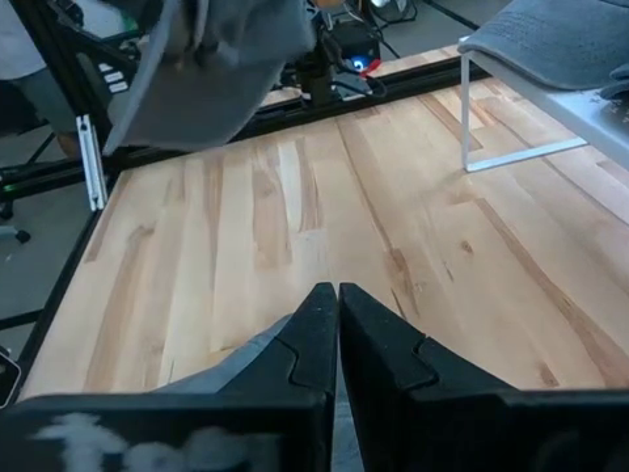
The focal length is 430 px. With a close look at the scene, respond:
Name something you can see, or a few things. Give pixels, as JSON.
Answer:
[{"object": "caps", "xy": [219, 72]}]

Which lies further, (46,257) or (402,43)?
(402,43)

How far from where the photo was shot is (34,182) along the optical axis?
723 mm

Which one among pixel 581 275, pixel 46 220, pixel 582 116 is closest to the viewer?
pixel 582 116

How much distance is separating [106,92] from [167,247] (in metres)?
0.331

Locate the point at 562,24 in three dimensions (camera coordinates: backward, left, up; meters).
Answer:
(-0.291, -0.168, 0.143)

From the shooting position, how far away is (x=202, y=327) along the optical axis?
1.361 feet

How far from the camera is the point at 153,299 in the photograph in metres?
0.458

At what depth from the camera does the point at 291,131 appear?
701 mm

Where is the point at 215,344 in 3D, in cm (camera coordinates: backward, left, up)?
(-39.5, 9.2, -10.0)

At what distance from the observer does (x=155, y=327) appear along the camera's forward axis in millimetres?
425

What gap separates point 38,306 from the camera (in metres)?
1.888

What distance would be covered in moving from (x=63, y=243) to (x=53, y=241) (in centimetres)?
8.4

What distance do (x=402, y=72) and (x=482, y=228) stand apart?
42.4cm

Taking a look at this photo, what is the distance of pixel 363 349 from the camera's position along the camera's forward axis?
0.082 metres

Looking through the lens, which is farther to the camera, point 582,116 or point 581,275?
point 581,275

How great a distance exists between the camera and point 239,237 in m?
0.511

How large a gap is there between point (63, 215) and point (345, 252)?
2.527 metres
